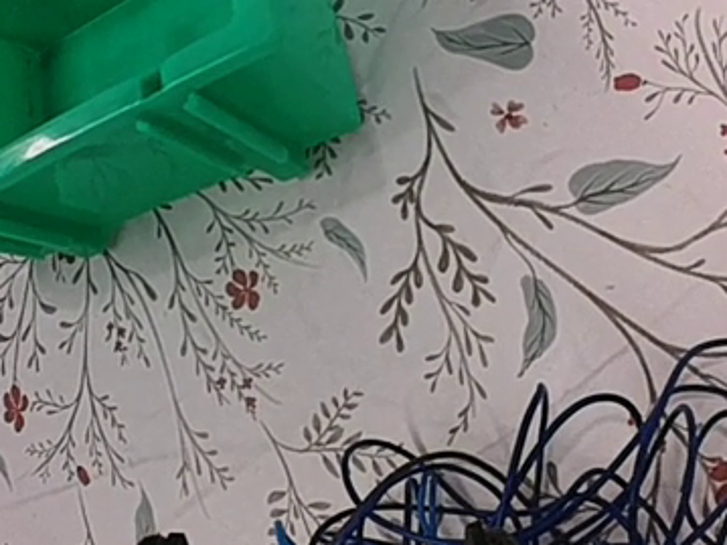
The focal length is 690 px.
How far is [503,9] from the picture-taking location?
0.208 meters

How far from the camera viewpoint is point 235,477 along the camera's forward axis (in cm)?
21.8

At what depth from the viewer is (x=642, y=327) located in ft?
0.585

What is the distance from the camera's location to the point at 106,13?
269 millimetres

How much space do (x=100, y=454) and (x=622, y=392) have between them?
18.3 centimetres

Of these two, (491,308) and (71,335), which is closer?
(491,308)

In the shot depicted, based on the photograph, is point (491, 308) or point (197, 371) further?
point (197, 371)

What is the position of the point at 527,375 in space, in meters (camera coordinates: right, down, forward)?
(0.046, 0.029, 0.189)

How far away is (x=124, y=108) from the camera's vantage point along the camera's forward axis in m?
0.156

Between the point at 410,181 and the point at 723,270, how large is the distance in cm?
9.7

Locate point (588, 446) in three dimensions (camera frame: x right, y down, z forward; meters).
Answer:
(0.061, 0.048, 0.179)

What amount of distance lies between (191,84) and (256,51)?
1.9 cm

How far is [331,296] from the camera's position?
8.47 inches

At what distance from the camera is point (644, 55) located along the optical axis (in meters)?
0.188

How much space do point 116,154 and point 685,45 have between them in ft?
0.559

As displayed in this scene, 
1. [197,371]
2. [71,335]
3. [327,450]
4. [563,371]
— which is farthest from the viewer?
[71,335]

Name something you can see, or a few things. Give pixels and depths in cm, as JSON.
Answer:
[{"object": "green bin", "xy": [148, 33], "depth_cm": 25.9}]

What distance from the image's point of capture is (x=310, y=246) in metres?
0.221
